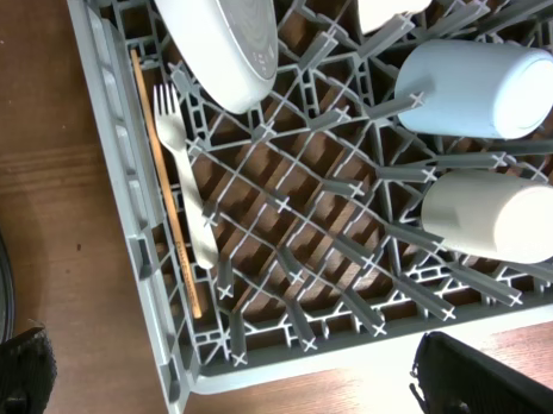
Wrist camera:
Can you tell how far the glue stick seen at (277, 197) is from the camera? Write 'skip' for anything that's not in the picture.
skip

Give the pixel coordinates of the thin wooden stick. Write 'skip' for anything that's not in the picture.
(168, 199)

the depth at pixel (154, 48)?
12.9 inches.

